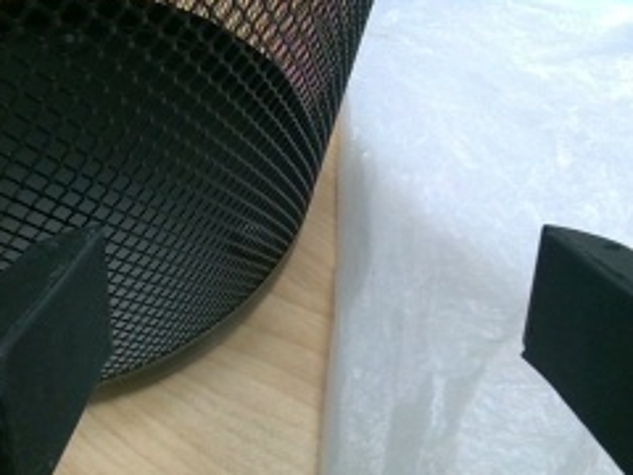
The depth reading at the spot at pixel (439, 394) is 182 mm.
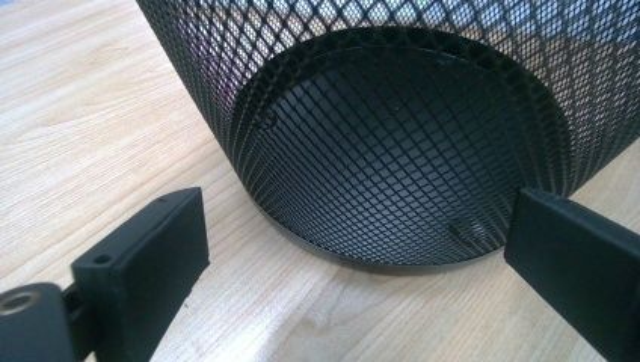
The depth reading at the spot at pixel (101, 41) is 293 mm.
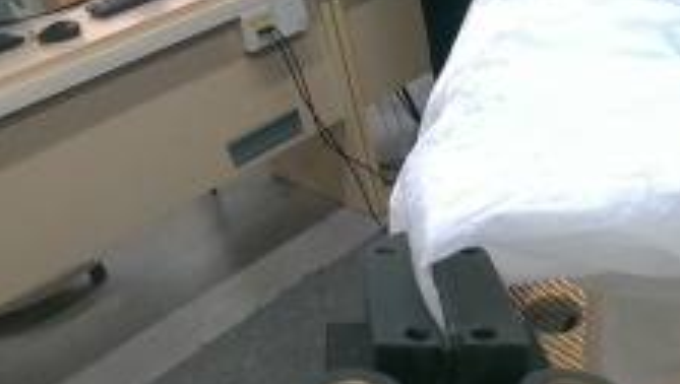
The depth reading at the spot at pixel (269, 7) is 1530 mm.
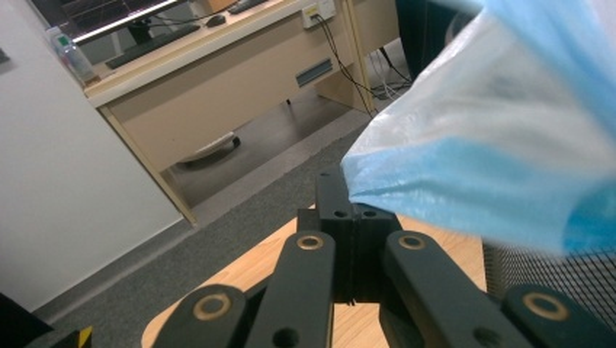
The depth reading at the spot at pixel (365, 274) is 83 mm.
